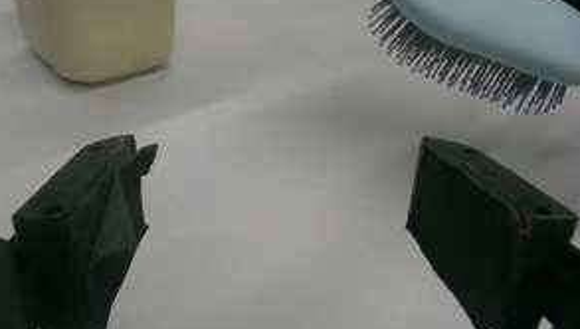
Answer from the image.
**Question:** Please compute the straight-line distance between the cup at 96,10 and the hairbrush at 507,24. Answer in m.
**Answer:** 0.209 metres

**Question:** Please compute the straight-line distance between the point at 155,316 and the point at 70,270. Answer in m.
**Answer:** 0.098 metres

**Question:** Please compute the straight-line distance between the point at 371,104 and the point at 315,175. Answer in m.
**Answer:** 0.100 metres

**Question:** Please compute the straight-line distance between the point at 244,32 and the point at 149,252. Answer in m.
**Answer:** 0.241 metres

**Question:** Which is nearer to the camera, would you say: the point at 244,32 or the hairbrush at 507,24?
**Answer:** the hairbrush at 507,24

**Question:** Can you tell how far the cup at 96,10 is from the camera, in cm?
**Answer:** 23.3 centimetres

